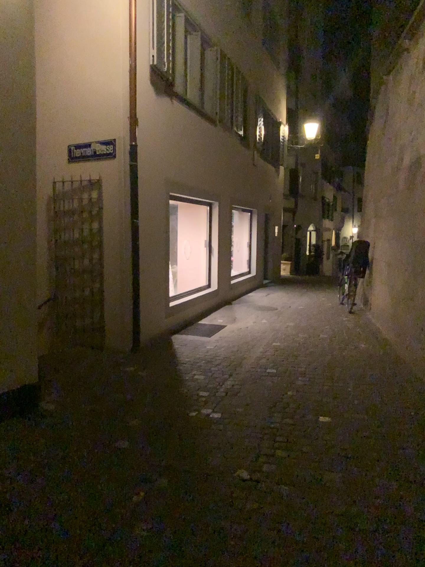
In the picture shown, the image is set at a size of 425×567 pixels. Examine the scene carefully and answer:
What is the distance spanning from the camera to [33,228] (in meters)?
3.97

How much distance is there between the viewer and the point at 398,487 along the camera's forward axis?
2828 millimetres

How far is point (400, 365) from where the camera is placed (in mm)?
4992

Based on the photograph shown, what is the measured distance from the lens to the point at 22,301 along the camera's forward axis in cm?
383

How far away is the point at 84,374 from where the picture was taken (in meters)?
4.63

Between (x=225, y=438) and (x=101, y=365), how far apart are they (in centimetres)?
186

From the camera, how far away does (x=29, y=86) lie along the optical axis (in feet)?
12.1

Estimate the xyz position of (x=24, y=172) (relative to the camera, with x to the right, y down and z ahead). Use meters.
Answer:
(-1.47, -0.82, 3.71)

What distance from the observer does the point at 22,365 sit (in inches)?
153

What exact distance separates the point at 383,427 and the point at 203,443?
1387 millimetres

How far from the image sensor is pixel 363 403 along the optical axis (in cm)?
407

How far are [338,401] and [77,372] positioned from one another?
2501mm

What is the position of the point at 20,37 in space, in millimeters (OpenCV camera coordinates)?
(-1456, -1819, 3588)

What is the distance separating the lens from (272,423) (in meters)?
3.76

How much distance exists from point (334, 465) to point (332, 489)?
0.29m

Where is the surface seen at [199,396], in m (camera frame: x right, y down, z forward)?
(-0.11, 1.10, 4.35)
